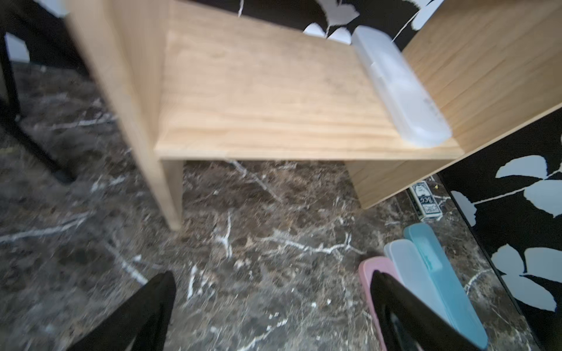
**Question:** depth check: the surface at (484, 51) beyond the surface at (364, 218)? (Y/N)
**Answer:** N

**Question:** depth check: the surface at (337, 304) beyond the surface at (375, 209)? (Y/N)
**Answer:** N

**Question:** depth check: the surface at (316, 265) beyond the surface at (316, 132)? (Y/N)
**Answer:** Y

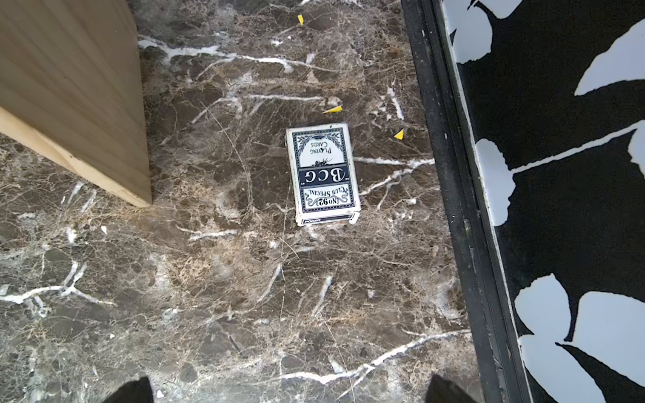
**Question:** depth check: the surface at (221, 95) beyond the surface at (149, 187)? (Y/N)
**Answer:** Y

